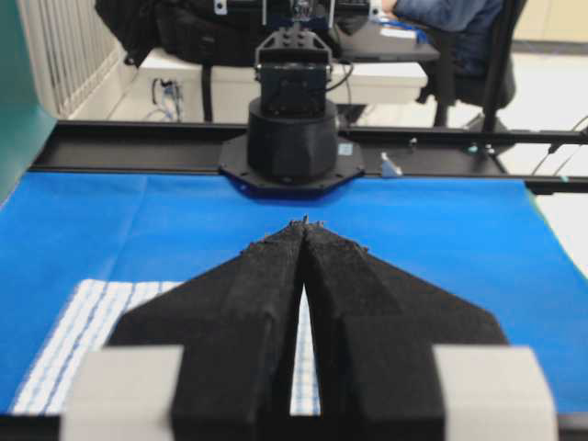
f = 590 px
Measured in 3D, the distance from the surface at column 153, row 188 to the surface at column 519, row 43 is 419.8 cm.
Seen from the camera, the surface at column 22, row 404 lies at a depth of 47.3 cm.
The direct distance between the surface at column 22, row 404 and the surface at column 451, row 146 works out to 72.4 cm.
